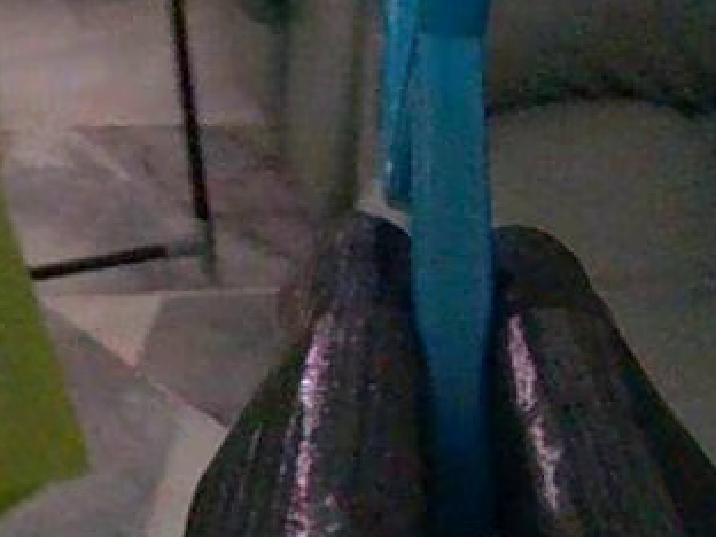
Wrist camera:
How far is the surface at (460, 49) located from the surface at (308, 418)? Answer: Roughly 4 cm
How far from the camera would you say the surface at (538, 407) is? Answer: Roughly 7 cm
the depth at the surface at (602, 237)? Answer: Roughly 54 cm
